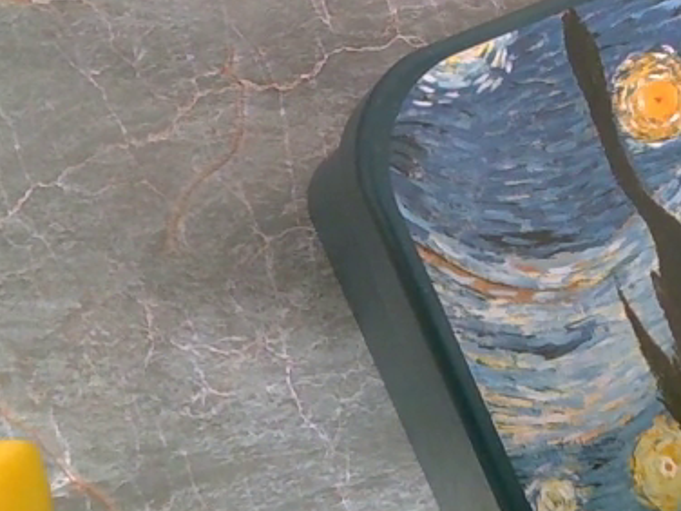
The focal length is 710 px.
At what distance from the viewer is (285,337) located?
156 mm

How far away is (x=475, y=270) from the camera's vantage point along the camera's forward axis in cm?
8.7

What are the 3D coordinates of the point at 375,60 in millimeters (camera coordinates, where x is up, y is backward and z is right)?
(44, -159, 8)

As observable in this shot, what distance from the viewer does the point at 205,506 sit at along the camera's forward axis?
153 millimetres

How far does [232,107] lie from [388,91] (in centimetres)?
7.5

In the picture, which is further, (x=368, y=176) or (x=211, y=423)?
(x=211, y=423)

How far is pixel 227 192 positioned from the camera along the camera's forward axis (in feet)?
0.504

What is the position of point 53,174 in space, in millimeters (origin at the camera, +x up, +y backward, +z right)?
(17, -148, -58)

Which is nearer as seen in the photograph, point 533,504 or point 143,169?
point 533,504

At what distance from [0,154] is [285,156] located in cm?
5.7

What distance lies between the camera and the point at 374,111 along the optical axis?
0.281 feet

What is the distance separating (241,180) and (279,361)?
0.040 metres

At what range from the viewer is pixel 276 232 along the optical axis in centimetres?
15.5

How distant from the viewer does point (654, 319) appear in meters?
0.090

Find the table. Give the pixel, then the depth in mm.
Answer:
[93, 48], 149 mm

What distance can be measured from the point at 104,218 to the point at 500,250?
9.3 centimetres

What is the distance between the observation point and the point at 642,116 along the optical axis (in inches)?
3.52
